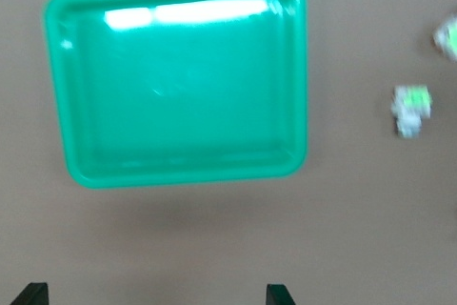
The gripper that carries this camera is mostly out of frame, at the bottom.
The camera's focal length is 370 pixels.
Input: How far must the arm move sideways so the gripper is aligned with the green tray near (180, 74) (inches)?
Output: 0.3 inches to the right.
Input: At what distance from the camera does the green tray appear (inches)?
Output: 20.1 inches.
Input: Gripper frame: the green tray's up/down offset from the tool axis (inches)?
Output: 5.5 inches up.
